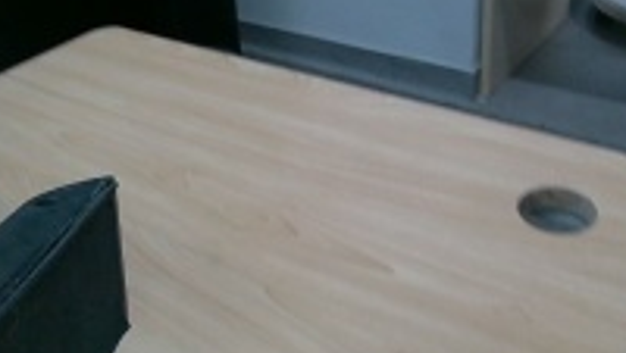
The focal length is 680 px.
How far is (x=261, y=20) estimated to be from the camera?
6.762 ft

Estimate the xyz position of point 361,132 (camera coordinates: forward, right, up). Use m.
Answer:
(0.533, 0.038, 0.034)

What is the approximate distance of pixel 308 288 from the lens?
0.397m

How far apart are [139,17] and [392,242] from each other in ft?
5.129

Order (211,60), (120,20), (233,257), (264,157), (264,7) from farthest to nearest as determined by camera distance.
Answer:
(264,7)
(120,20)
(211,60)
(264,157)
(233,257)

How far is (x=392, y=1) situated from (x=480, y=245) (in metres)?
1.422

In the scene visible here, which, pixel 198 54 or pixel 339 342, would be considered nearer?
pixel 339 342

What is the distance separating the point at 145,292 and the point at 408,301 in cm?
15.5

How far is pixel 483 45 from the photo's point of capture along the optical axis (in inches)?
65.00

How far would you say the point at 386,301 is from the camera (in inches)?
14.99

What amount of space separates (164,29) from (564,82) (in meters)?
1.033

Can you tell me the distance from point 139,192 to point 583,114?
1.368 m

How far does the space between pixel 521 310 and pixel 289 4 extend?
5.592 feet

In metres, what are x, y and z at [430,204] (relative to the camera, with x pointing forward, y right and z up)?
(0.450, 0.078, -0.019)

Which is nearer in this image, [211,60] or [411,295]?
[411,295]

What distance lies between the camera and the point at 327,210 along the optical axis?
0.454 metres

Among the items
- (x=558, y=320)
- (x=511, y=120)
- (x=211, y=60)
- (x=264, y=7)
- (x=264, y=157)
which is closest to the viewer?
(x=558, y=320)

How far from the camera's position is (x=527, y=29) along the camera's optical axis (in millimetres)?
1819

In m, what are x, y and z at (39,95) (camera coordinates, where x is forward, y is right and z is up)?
(0.646, -0.257, 0.077)

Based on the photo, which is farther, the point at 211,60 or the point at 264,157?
the point at 211,60

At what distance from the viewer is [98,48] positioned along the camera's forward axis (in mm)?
727

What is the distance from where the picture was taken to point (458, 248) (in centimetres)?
41.2

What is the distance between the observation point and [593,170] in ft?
1.515
